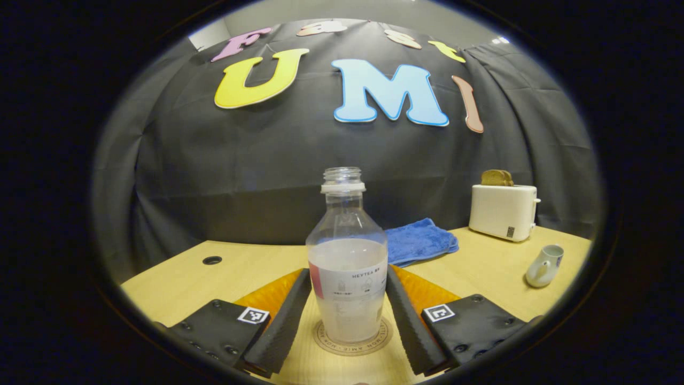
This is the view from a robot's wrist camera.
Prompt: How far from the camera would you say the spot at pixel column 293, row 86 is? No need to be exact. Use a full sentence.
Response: The estimated depth of the spot at pixel column 293, row 86 from the camera is 41 cm.

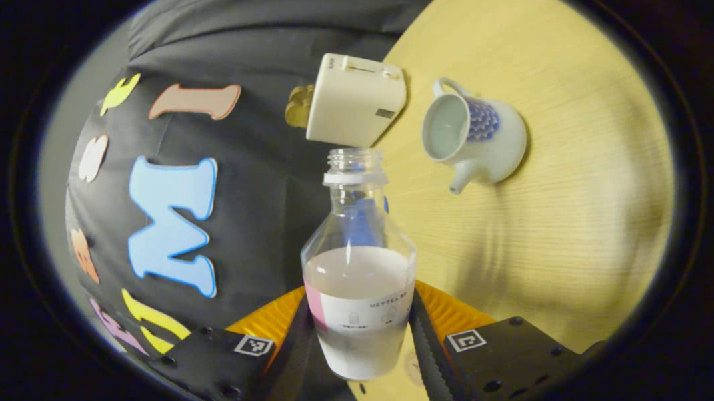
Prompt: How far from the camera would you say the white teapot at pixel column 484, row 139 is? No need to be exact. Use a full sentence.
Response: The estimated depth of the white teapot at pixel column 484, row 139 from the camera is 13 cm.

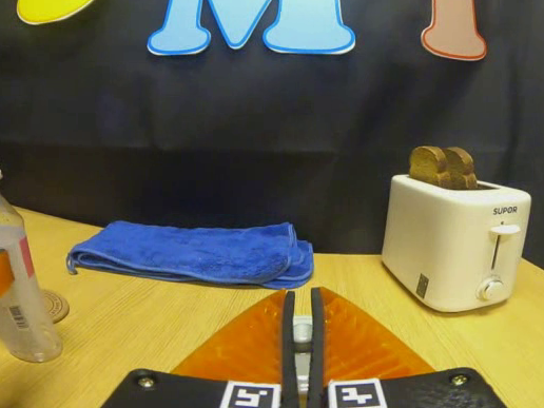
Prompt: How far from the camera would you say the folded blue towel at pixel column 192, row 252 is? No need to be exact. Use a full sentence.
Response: The estimated depth of the folded blue towel at pixel column 192, row 252 from the camera is 48 cm.

